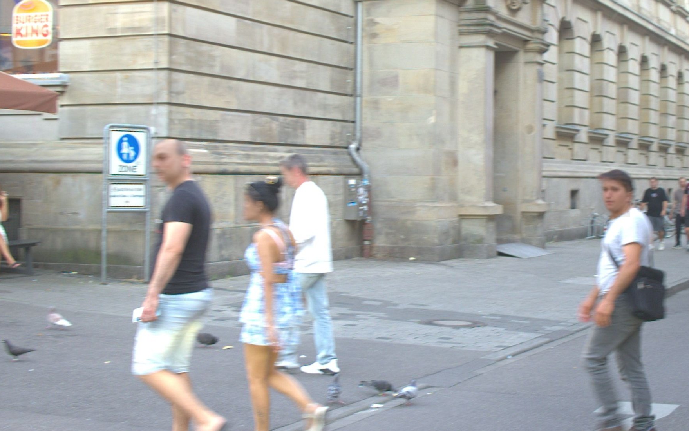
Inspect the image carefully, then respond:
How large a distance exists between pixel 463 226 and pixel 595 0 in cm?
1357

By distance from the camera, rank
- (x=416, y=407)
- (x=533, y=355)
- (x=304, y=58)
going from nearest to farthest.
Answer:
(x=416, y=407) → (x=533, y=355) → (x=304, y=58)

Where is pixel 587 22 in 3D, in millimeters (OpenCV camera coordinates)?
(6291, -4966, 34675)

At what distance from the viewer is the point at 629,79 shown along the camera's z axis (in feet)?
134

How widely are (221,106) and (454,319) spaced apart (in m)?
5.48

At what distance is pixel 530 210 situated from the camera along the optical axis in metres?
27.3

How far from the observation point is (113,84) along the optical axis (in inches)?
733

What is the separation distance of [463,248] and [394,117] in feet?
8.61

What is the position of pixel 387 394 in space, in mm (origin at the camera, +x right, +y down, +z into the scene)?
(323, 1337, 10092)

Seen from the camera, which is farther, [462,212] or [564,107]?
[564,107]

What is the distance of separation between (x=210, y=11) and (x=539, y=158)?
414 inches

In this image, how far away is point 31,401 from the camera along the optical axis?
9297 mm

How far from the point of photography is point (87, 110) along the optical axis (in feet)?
61.8

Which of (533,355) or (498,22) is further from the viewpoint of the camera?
(498,22)

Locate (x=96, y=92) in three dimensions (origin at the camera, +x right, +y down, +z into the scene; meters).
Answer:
(-3.46, -1.70, 18.73)

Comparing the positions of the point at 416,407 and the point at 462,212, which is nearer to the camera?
the point at 416,407

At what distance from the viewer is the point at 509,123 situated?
27.4 metres

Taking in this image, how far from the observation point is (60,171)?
737 inches

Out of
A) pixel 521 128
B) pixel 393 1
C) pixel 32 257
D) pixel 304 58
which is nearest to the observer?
pixel 32 257

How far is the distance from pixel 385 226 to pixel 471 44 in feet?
12.2

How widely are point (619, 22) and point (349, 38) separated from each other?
667 inches

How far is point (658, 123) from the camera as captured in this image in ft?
145

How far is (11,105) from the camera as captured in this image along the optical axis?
16.3 metres
